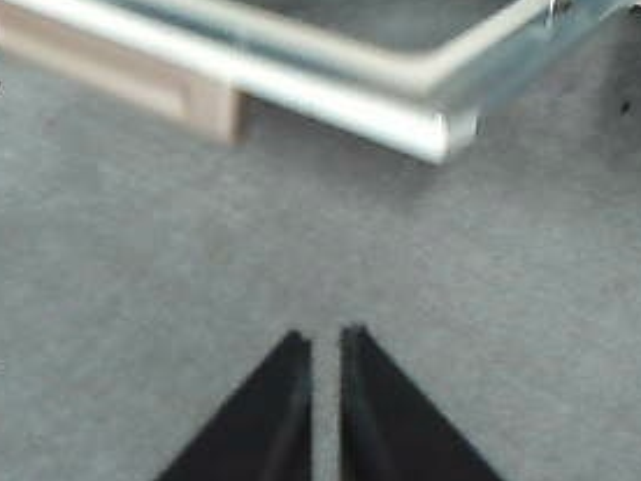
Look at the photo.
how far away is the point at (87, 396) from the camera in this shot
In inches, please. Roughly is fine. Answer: Approximately 17 inches
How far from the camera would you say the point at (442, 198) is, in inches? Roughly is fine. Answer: Approximately 17 inches
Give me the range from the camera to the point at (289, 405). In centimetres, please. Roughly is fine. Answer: Approximately 10 centimetres
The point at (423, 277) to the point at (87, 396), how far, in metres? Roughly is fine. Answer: Approximately 0.14 metres
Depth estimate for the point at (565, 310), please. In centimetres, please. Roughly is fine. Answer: Approximately 39 centimetres
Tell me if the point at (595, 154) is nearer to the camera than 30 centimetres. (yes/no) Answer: No
